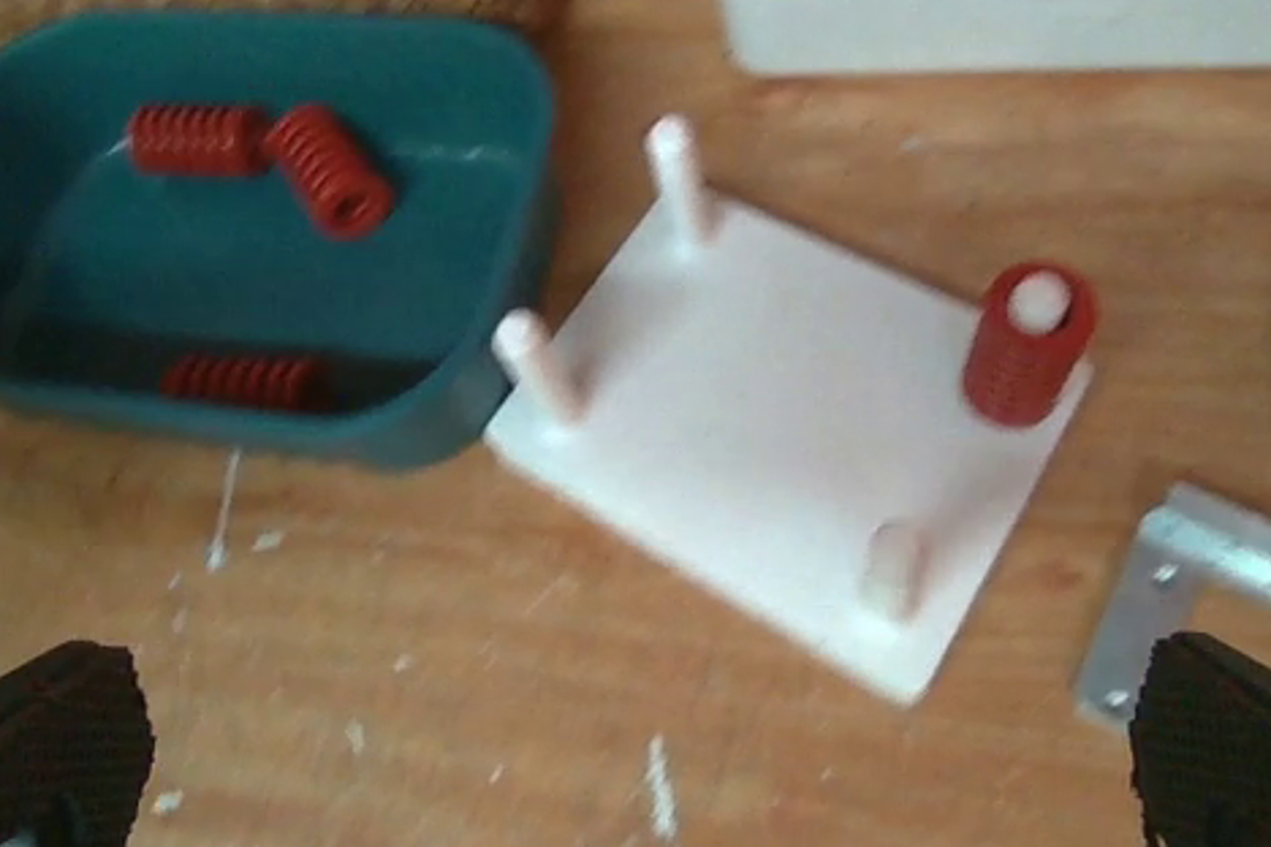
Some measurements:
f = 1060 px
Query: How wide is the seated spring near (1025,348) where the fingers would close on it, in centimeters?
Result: approx. 2.9 centimeters
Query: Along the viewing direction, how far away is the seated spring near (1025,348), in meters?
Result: approx. 0.286 meters
